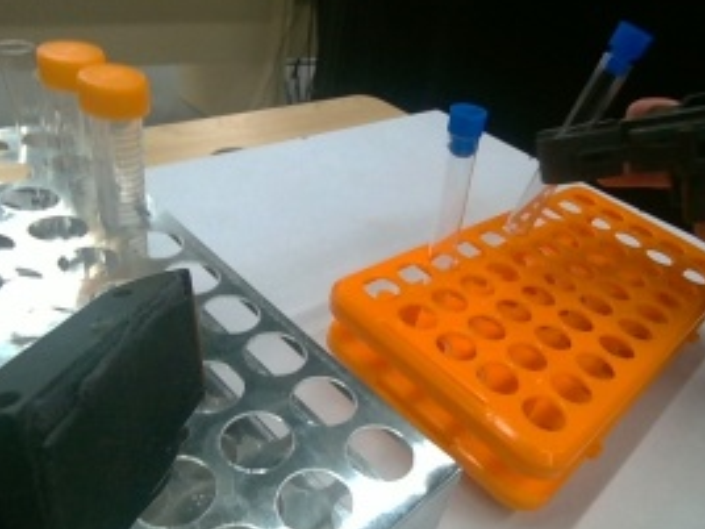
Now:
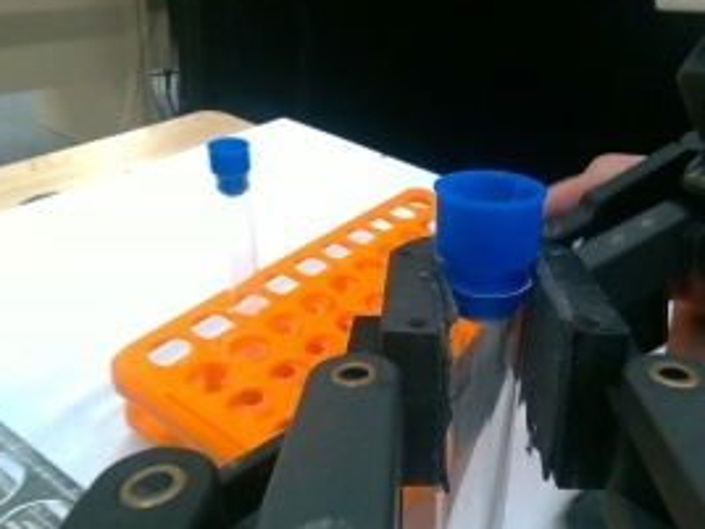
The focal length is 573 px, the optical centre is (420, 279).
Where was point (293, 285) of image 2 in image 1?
[477, 252]
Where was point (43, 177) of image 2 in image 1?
[228, 134]
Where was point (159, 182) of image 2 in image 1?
[331, 151]
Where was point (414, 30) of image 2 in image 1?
[550, 45]
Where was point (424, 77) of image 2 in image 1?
[553, 92]
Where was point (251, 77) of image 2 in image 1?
[381, 74]
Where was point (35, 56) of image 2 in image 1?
[191, 34]
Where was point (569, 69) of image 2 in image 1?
out of view
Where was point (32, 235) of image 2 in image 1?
[230, 179]
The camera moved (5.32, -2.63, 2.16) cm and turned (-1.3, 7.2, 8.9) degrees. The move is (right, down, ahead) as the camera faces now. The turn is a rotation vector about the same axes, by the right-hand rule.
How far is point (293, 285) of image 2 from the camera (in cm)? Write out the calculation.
Same point in image 1: (477, 252)
Lens distortion: small
Without the rotation = (477, 252) rotated by (1.3, -7.2, -8.9) degrees = (399, 236)
Shift in x = 399 - 293 = 106 px
Pixels from centre = 399 - 420 = -21 px
Depth = (focal length * move right - pixels from centre * move ahead) / shift = (573 * 5.32 - (-21) * 2.16) / 106 = (3048.36 - (-45.36)) / 106 = 3093.72 / 106 = 29.2 cm
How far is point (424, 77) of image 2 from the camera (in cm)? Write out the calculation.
Same point in image 1: (553, 92)
Lens distortion: small
Without the rotation = (553, 92) rotated by (1.3, -7.2, -8.9) degrees = (449, 68)
Shift in x = 449 - 424 = 25 px
Pixels from centre = 449 - 420 = 29 px
Depth = (focal length * move right - pixels from centre * move ahead) / shift = (573 * 5.32 - 29 * 2.16) / 25 = (3048.36 - 62.64) / 25 = 2985.72 / 25 = 119.4 cm
